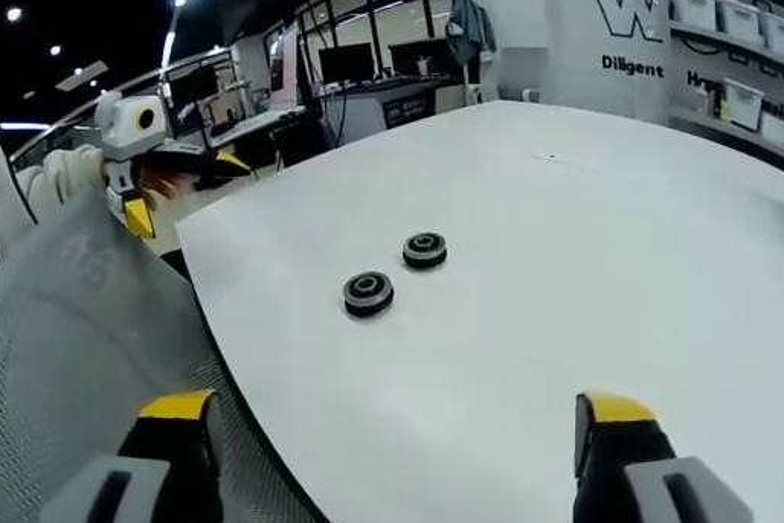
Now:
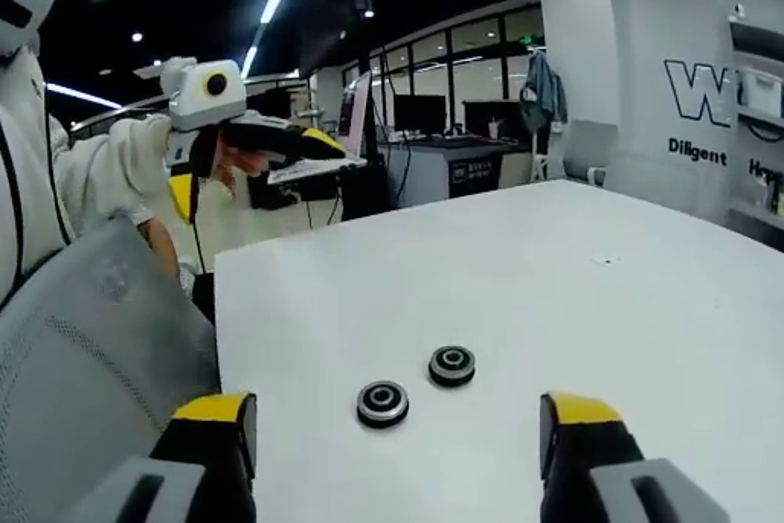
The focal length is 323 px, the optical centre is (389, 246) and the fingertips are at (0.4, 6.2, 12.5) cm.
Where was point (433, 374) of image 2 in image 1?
[408, 259]
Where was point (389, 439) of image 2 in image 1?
[379, 326]
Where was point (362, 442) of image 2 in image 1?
[355, 332]
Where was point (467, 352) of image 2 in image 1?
[436, 236]
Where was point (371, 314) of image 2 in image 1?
[336, 228]
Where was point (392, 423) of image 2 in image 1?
[379, 309]
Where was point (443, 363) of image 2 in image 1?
[415, 247]
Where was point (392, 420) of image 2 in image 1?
[379, 305]
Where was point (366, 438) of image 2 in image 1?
[357, 328]
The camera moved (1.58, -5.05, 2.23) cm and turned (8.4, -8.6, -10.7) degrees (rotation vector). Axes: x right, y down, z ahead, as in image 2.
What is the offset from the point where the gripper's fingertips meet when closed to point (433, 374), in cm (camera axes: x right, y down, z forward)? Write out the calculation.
Same point in image 1: (408, 259)
Lens distortion: too large to triangulate
Depth by eye ≈ 27.6 cm
Right of the camera ≈ 4.1 cm
Down from the camera ≈ 11.7 cm
Offset = (right, down, depth) − fingertips = (4.1, 11.7, 27.6) − (0.4, 6.2, 12.5) = (3.7, 5.5, 15.1) cm
Would closing now pinch that exact spot? no
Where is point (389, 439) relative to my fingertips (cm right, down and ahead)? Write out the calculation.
Same point in image 1: (379, 326)
Lens distortion: too large to triangulate
Depth by eye ≈ 22.2 cm
Right of the camera ≈ 0.0 cm
Down from the camera ≈ 15.3 cm
Offset = (right, down, depth) − fingertips = (0.0, 15.3, 22.2) − (0.4, 6.2, 12.5) = (-0.4, 9.1, 9.7) cm
Would closing now pinch that exact spot? no
